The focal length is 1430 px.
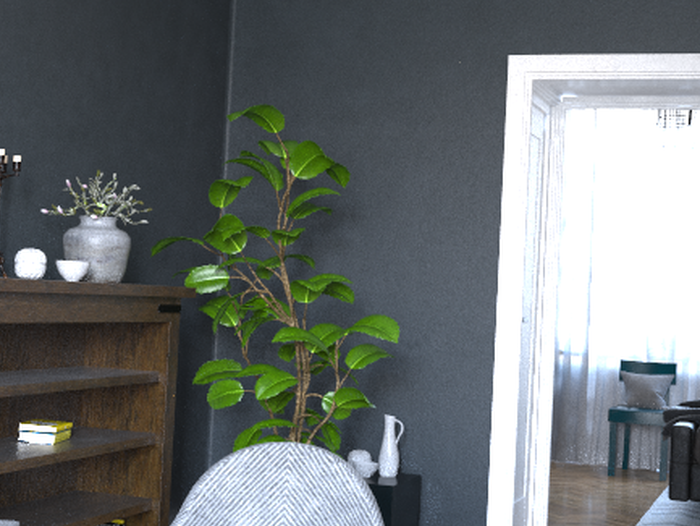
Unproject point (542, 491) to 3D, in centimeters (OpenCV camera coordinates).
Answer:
(96, 114, 727)

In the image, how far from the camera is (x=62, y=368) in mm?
5289

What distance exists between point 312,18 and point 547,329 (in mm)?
1966

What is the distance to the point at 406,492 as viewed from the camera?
6214 mm

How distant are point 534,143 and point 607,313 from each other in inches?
158

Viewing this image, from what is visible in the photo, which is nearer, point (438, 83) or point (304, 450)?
point (304, 450)

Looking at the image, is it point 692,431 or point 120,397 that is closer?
point 120,397

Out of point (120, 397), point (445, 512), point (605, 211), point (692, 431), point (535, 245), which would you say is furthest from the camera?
point (605, 211)

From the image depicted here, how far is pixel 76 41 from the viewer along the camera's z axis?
5.41 meters

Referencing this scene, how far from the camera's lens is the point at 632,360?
1074cm

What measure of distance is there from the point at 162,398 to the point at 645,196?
620cm

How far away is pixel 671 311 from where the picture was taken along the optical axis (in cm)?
1064

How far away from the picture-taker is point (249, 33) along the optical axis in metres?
6.84

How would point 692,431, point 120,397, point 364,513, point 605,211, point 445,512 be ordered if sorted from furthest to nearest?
point 605,211 > point 692,431 > point 445,512 > point 120,397 > point 364,513

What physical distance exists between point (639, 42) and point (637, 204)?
4.60 m

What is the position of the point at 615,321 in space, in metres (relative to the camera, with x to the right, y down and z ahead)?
(1.97, 0.43, 10.80)

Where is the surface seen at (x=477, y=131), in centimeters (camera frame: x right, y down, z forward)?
(57, -59, 649)

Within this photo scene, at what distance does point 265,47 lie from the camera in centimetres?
681

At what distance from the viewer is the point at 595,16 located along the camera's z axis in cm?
636

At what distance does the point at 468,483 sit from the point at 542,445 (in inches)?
36.9

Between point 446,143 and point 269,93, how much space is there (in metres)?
0.91

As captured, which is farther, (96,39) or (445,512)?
(445,512)

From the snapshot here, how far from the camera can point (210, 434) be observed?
683cm
